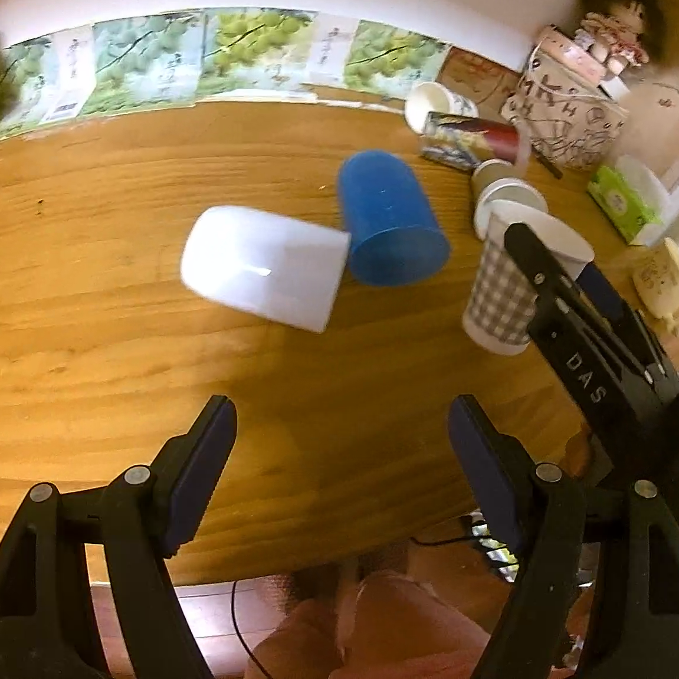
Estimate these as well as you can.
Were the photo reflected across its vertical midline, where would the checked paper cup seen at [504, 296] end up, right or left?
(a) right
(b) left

b

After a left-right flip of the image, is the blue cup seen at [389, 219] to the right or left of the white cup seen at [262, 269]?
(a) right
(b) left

b

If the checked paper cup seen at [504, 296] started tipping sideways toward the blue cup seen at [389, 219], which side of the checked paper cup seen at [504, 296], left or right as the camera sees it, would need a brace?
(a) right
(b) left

b

